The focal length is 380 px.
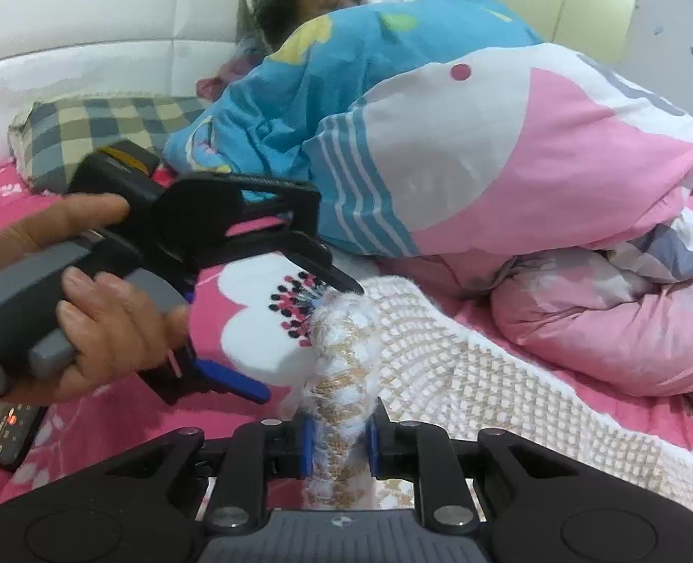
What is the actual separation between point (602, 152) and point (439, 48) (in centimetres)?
23.9

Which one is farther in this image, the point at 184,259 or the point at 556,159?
the point at 556,159

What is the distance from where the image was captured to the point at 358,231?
1.299ft

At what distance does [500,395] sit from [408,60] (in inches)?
15.29

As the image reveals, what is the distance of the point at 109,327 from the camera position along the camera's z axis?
13.3 cm

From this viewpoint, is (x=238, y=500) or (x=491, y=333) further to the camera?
(x=491, y=333)

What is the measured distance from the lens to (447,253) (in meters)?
0.410

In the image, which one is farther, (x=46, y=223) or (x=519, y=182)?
(x=519, y=182)

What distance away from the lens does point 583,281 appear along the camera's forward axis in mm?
359

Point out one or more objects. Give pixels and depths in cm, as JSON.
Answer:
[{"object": "pink bed", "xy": [88, 435], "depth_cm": 19.9}]

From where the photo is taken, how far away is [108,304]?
13.4 centimetres

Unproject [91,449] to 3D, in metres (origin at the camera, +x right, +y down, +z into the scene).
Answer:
(-0.165, 0.103, 0.192)

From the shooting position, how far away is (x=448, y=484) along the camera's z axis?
0.064 m

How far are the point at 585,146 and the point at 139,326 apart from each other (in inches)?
14.39

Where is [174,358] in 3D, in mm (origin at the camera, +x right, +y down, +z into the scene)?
(-108, 46, 222)

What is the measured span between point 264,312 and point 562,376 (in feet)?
1.072

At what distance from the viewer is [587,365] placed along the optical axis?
1.183 feet

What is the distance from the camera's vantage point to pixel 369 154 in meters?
0.354
